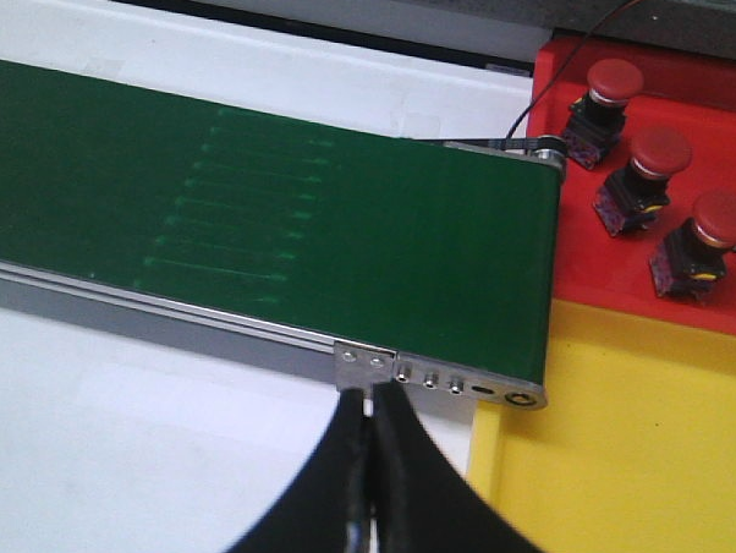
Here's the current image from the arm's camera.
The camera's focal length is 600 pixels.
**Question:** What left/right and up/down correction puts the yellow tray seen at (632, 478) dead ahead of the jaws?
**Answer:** right: 14.8 cm, down: 16.4 cm

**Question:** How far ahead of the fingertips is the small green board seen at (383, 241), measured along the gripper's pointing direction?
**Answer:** around 23.7 cm

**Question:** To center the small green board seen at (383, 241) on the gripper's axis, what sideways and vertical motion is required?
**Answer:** right: 0.5 cm, down: 3.7 cm

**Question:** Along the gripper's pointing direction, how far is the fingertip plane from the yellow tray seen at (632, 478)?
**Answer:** around 18.8 cm

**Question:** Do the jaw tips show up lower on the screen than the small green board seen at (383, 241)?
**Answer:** yes

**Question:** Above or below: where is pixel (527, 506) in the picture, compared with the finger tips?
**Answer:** below

